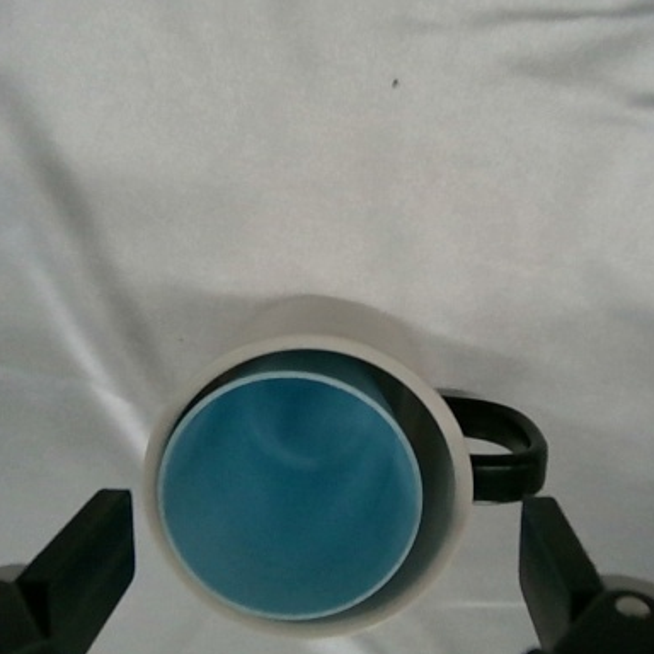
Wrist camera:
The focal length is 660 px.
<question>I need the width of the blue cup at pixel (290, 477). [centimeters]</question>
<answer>about 8.4cm</answer>
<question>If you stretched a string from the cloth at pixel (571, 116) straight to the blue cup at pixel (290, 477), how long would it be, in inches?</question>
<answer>about 6.9in</answer>
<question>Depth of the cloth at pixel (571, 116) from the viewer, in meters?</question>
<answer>about 0.258m</answer>
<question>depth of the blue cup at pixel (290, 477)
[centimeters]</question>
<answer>about 24.8cm</answer>
